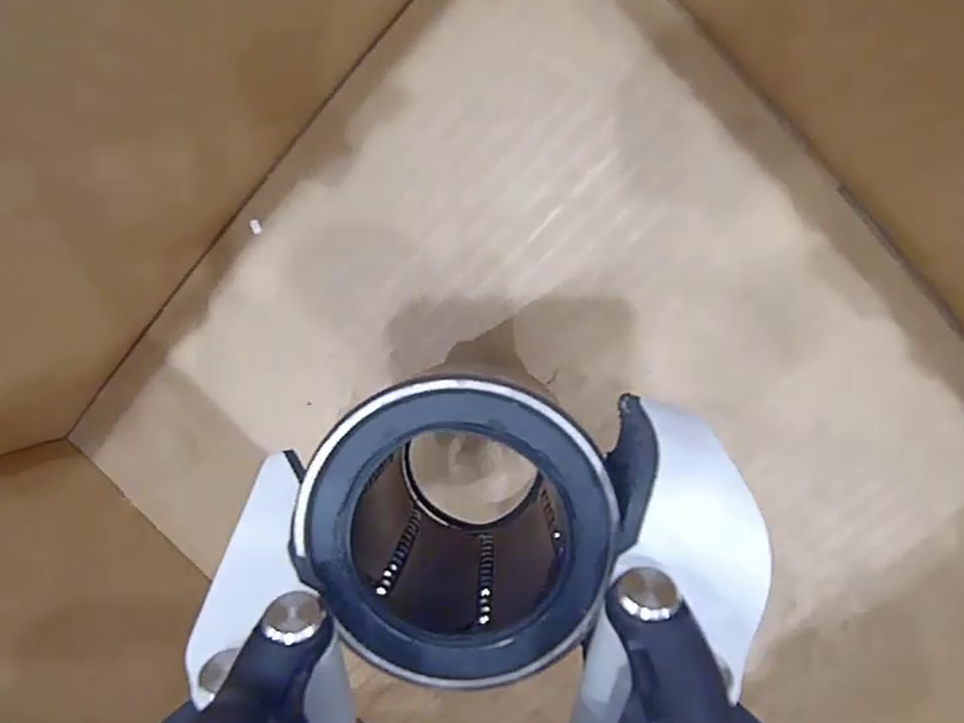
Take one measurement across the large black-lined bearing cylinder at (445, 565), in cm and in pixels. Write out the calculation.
Physical span ≈ 4.8 cm
Edges: (417, 681), (493, 377)
Apparent span = √((493 − 417)² + (681 − 377)²) = 313 px
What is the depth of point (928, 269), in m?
0.155
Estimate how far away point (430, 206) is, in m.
0.176
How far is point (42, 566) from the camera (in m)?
0.171
